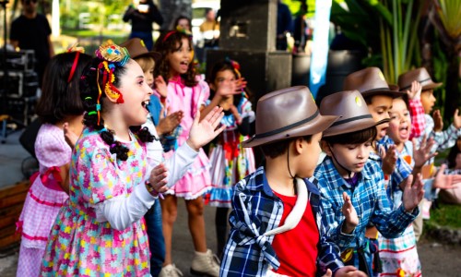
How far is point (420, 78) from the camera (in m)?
6.434
